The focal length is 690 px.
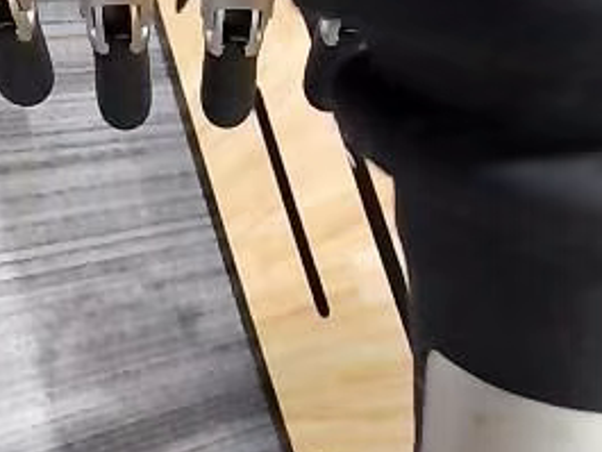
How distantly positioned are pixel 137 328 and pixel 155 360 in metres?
0.03

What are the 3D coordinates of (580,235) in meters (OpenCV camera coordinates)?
(0.025, 0.001, 0.067)

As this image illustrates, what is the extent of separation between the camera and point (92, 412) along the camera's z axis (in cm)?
54.9

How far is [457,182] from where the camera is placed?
2.67 inches

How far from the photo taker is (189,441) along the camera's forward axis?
582 millimetres

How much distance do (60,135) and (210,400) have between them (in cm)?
28.0

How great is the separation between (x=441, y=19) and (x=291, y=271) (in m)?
0.52

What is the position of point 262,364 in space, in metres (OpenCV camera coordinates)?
(-0.037, 0.130, 0.641)

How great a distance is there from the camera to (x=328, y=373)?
0.55 meters

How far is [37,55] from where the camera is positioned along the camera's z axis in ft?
0.53

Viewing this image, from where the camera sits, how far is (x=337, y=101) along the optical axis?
0.274 feet

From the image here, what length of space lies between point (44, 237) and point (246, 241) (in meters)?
0.18

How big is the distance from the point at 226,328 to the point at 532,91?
589 millimetres

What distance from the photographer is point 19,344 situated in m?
0.54

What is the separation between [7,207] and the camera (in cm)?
57.0

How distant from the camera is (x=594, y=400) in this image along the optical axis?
7.6 centimetres

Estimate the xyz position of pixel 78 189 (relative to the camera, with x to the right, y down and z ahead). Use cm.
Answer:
(-20.3, -3.4, 60.7)

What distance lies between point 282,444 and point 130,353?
0.17 metres
